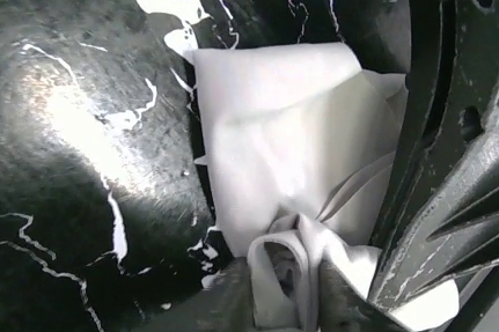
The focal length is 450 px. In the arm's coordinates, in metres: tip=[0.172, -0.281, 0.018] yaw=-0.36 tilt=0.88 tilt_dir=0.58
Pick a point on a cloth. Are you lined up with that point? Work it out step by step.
Cloth: at (300, 124)
Where the gripper would land if lowered vertically: (281, 273)
Error right in the picture: about 0.010 m
Error up in the picture: about 0.048 m
Picture right, in the arm's axes = (cos(yaw), sin(yaw)) = (cos(-0.36), sin(-0.36)) = (0.936, -0.352)
Picture up, in the arm's axes = (-sin(yaw), cos(yaw)) = (0.352, 0.936)
Move = error right * picture right + error up * picture up = 0.010 * (0.936, -0.352) + 0.048 * (0.352, 0.936) = (0.026, 0.041) m
Target = tip + move = (0.172, -0.281) + (0.026, 0.041) = (0.198, -0.240) m
Length of the move = sqrt(0.026^2 + 0.041^2) = 0.049 m
Lined up (within 0.02 m)? 0.049 >= 0.02, so no
